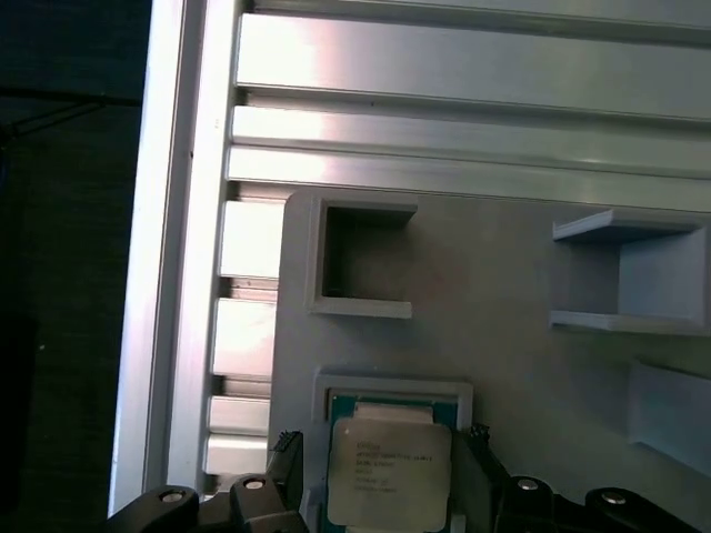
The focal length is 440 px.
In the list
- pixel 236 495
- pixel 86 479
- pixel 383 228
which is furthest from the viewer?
pixel 86 479

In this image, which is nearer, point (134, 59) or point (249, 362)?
point (249, 362)

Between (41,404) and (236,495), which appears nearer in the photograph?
(236,495)

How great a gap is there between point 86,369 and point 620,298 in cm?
112.1

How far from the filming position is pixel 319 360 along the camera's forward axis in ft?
0.565

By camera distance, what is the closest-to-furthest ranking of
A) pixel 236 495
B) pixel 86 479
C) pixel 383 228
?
pixel 236 495
pixel 383 228
pixel 86 479

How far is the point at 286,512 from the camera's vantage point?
9.3 centimetres

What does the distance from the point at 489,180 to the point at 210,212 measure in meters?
0.116

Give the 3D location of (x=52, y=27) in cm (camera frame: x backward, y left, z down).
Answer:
(-104.4, 72.2, -58.9)

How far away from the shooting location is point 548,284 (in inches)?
6.86

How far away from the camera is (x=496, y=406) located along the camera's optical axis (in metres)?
0.172

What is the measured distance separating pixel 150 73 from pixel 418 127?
0.373ft

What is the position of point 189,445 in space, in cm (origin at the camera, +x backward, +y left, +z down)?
(-17.8, 6.7, 7.0)

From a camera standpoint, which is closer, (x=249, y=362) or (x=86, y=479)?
(x=249, y=362)

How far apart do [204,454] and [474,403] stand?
4.35 inches

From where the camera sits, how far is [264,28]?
0.603 ft

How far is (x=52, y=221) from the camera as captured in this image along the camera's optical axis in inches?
40.14

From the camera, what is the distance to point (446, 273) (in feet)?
0.573

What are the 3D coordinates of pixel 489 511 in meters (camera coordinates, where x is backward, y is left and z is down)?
(-0.114, -0.035, 0.063)

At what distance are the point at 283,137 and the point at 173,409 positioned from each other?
0.120 meters

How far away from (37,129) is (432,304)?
1092 millimetres

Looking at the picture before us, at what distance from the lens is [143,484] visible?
6.96 inches

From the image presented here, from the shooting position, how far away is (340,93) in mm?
183
